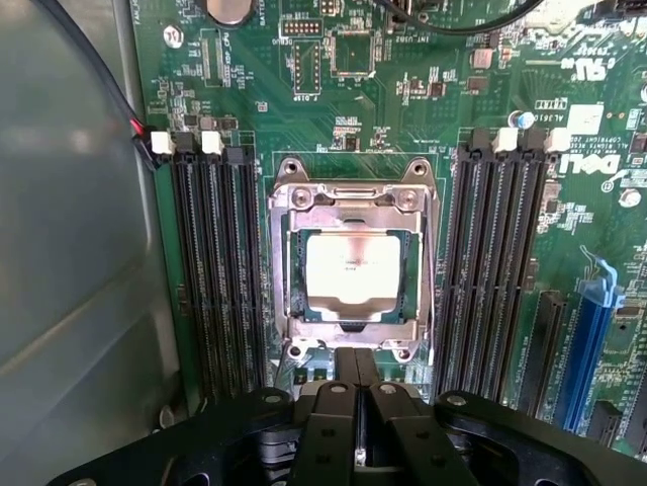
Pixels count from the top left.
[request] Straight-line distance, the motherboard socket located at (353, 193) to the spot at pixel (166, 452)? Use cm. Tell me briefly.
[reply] Best guess: 12.3 cm.
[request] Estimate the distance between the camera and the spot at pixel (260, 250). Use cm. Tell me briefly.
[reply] The spot at pixel (260, 250) sits about 18.9 cm away.
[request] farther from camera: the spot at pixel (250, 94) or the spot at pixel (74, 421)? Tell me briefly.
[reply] It's the spot at pixel (250, 94).
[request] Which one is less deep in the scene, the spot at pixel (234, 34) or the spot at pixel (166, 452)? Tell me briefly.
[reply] The spot at pixel (166, 452), by the look of it.
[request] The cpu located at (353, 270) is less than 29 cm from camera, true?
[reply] yes
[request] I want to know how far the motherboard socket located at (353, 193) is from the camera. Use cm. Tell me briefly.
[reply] Somewhere near 17.4 cm.
